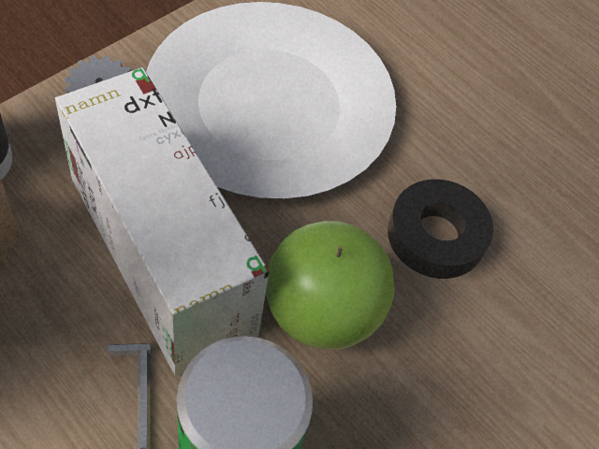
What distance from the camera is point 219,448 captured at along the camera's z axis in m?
0.393

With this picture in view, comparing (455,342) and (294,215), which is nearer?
(455,342)

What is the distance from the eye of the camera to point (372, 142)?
0.635m

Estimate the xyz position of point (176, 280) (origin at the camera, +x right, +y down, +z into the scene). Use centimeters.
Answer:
(-6.8, 3.1, 47.0)

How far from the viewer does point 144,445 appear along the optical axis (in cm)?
50.5

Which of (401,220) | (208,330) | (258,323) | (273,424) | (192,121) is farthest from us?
(192,121)

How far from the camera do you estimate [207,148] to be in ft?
2.038

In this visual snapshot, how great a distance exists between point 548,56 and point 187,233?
1.278 feet

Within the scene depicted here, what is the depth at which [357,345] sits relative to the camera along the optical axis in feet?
1.844

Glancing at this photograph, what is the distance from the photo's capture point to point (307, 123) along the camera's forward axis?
651 millimetres

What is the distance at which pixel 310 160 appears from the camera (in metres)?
0.628

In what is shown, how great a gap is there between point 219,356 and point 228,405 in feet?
0.083

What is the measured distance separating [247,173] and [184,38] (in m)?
0.136

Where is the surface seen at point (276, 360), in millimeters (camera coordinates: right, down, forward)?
(-11, 67, 419)

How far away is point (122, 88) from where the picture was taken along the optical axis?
0.537 meters

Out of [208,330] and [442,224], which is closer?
[208,330]

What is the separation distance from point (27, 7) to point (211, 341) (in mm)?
1351
